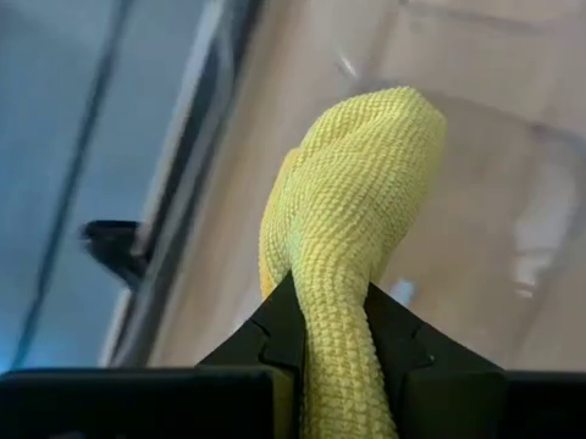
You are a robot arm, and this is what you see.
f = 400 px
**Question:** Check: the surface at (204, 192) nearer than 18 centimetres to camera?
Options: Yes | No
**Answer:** No

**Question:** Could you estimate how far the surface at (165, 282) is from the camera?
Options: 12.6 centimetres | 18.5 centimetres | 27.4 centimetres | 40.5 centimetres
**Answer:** 27.4 centimetres

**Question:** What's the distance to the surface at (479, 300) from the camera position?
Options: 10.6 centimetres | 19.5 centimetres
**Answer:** 19.5 centimetres

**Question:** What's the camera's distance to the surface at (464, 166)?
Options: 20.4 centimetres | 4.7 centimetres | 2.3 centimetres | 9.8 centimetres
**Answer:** 20.4 centimetres

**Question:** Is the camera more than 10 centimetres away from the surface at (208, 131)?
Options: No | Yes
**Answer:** Yes

